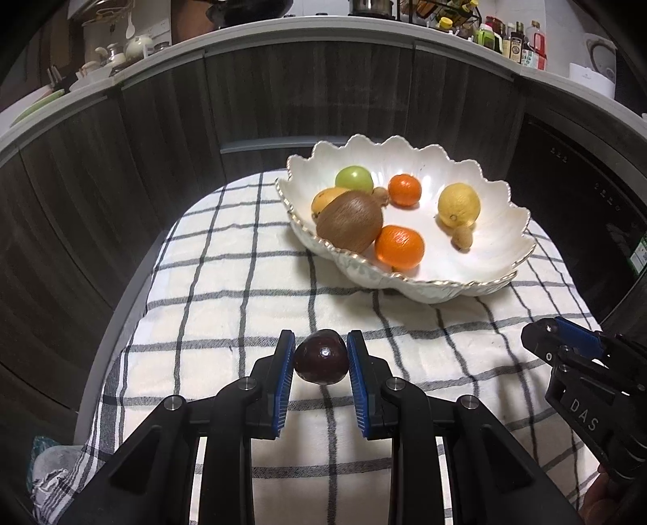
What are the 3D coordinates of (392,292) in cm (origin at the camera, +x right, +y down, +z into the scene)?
(6.7, 1.7, 22.3)

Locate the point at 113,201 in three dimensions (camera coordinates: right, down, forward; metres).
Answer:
(-0.728, -0.255, 0.619)

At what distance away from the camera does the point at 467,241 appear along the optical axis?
0.239 m

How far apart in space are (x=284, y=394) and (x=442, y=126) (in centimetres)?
82.3

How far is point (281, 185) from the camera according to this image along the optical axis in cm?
23.1

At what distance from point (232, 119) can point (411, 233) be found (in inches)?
27.36

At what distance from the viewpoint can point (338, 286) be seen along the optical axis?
0.760 feet

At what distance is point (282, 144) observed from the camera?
26.97 inches

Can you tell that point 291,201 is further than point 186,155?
No

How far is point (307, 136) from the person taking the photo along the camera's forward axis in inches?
26.53

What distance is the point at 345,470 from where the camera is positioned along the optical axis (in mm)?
124

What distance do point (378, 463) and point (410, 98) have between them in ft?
2.613

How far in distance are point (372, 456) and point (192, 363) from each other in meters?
0.154

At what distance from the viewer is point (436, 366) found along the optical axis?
0.174m

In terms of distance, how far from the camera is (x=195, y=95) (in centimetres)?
54.2

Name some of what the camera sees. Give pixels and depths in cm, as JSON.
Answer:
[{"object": "white scalloped bowl", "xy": [497, 242], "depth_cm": 23.3}, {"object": "green fruit", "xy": [354, 180], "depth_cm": 27.9}, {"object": "lemon", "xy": [459, 204], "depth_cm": 24.2}, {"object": "kiwi", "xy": [350, 220], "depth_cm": 20.1}, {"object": "dark red plum", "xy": [322, 360], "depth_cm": 10.4}]

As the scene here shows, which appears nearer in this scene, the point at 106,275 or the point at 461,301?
the point at 461,301

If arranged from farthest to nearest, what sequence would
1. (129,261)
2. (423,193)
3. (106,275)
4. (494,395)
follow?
(129,261)
(106,275)
(423,193)
(494,395)
